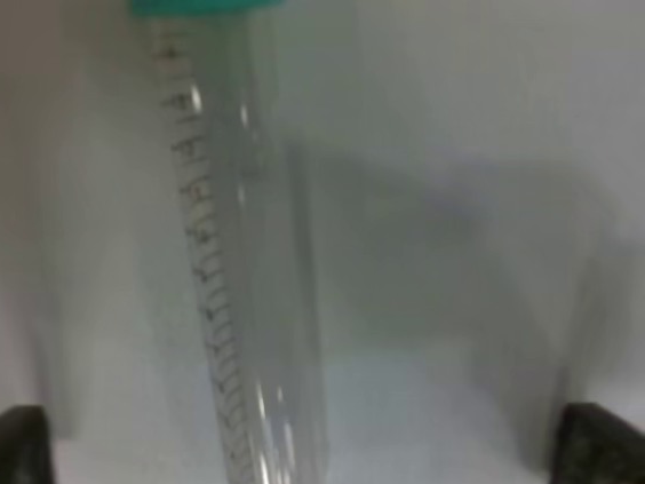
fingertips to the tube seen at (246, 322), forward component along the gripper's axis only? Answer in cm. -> About 0.8 cm
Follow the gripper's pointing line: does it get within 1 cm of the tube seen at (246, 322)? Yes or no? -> No
